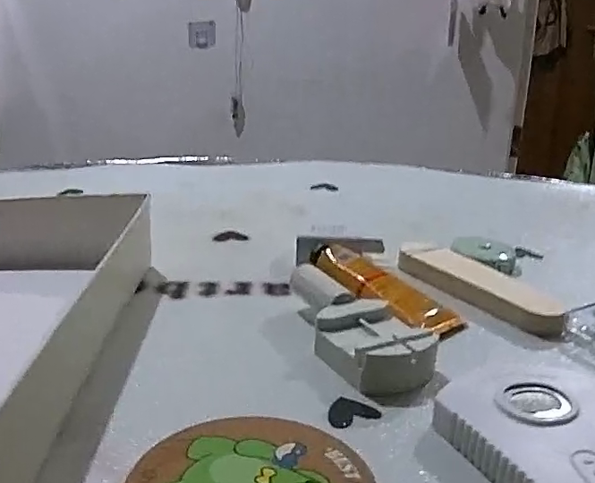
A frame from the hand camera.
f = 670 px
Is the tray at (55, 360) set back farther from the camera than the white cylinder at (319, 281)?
nope
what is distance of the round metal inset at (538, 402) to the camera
28.0 centimetres
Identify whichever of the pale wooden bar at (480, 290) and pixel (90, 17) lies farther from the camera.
pixel (90, 17)
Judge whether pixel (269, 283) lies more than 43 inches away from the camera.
nope
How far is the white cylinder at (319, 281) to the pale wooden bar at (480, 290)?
10.7 centimetres
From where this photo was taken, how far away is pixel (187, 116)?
140.8 centimetres
